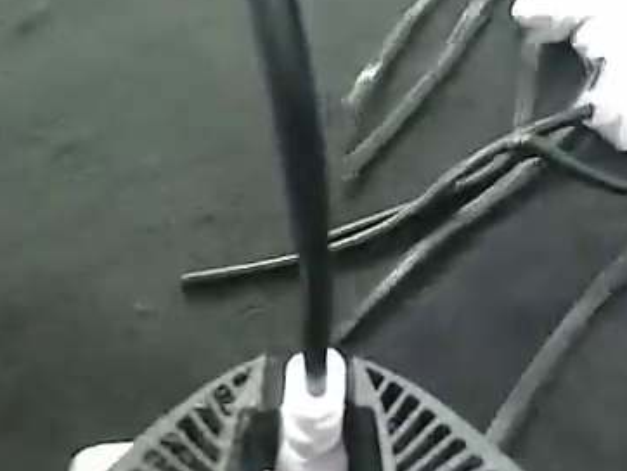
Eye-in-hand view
Question: Depth reading at the spot at pixel column 594, row 369?
1. 265 millimetres
2. 187 millimetres
Answer: 2

Question: Identify the one closer to the camera: the spot at pixel column 454, row 45 or the spot at pixel column 25, row 347.
1. the spot at pixel column 454, row 45
2. the spot at pixel column 25, row 347
Answer: 2

Question: Estimate the distance between the camera and the spot at pixel column 28, row 317.
1. 131 millimetres
2. 201 millimetres
Answer: 2

Question: The spot at pixel column 494, row 97: less than 200 millimetres from camera?
1. Yes
2. No
Answer: 2

